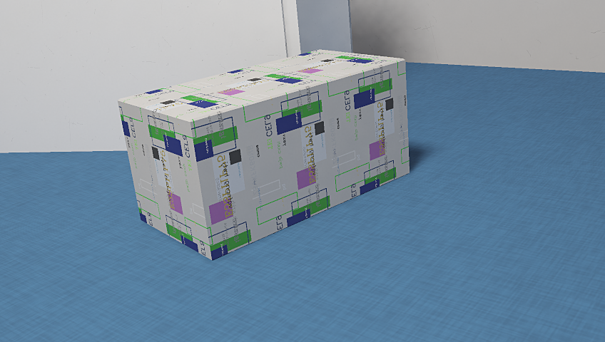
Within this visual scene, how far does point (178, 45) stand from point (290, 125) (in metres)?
0.15

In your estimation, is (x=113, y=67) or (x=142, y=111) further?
(x=113, y=67)

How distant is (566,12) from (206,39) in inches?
19.08

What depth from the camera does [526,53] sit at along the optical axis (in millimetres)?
779

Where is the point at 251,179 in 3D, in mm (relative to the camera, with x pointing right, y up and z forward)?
(-23, -4, 298)

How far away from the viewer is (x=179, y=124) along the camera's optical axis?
27.9 cm

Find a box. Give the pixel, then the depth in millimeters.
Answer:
[265, 145], 300 millimeters

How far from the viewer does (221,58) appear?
0.42 meters

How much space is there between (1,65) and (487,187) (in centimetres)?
34.1

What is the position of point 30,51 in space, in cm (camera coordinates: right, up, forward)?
(-18.8, 8.3, 45.3)

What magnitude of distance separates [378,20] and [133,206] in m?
0.60

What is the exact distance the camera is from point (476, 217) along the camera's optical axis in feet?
1.02

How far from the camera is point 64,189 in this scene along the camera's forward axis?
1.316ft

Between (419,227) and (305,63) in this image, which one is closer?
(419,227)

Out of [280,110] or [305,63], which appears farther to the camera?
[305,63]

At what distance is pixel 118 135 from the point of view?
46.2 cm

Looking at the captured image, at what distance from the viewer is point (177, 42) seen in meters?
0.43

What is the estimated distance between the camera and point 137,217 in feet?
1.15
